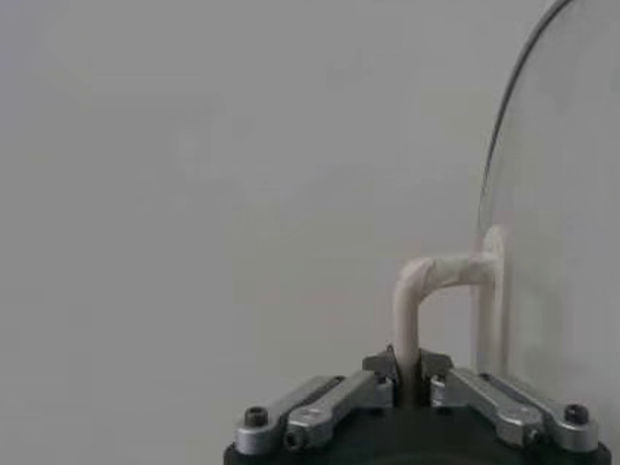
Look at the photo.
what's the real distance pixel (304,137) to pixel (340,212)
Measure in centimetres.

around 9.2 cm

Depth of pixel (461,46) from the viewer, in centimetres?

around 49.8 cm

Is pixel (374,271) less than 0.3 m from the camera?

no

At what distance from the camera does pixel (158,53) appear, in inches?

around 22.7 in

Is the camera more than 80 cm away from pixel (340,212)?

no

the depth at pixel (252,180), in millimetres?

around 557 mm

